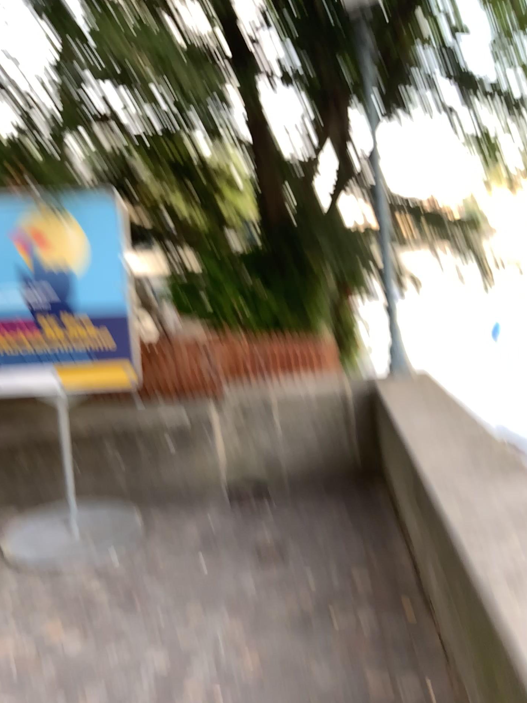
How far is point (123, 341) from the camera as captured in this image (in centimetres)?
406

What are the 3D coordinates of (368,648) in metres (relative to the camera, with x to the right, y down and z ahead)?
(0.43, 1.23, 2.50)

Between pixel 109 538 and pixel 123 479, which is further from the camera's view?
pixel 123 479

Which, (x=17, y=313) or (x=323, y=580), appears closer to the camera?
(x=323, y=580)

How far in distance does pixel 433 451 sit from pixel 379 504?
153 centimetres

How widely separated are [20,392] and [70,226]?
115 cm

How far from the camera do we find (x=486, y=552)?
68.2 inches

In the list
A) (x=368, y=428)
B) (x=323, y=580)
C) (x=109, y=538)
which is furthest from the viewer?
(x=368, y=428)

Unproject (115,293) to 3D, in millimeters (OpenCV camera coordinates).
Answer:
(-979, -380, 3986)

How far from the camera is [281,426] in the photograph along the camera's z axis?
4560mm

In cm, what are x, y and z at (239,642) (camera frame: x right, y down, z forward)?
(-11, 128, 266)

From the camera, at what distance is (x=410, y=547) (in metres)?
3.02

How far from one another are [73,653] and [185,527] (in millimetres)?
1338

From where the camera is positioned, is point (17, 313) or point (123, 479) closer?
point (17, 313)

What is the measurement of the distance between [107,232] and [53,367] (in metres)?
0.98

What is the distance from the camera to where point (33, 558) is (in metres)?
3.73

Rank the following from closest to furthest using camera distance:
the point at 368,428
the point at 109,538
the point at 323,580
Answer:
the point at 323,580 → the point at 109,538 → the point at 368,428

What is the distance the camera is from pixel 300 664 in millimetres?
2454

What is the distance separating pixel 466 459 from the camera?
245 cm

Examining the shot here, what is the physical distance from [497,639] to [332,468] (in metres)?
3.15

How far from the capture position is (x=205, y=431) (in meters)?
4.60

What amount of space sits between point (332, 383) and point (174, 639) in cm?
227

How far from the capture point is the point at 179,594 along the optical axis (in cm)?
314
